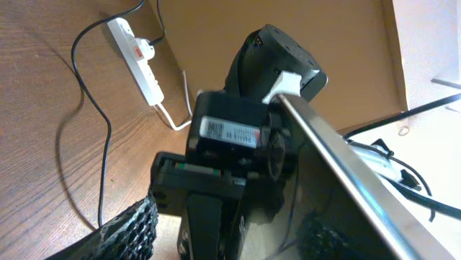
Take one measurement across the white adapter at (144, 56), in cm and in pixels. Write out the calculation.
Actual size ≈ 6.8 cm
Opposite edges: (128, 65), (154, 52)
Size in pixels = √((154 − 128)² + (65 − 52)²) = 29 px
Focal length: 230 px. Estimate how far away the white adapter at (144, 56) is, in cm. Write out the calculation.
Distance = focal length × actual size / size in pixels = 230 × 6.8 / 29 = 53.9 cm
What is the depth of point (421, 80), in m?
1.33
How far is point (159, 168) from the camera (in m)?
0.14
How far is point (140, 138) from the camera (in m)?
0.48
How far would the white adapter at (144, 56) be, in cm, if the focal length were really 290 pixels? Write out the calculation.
Distance = focal length × actual size / size in pixels = 290 × 6.8 / 29 = 68.0 cm
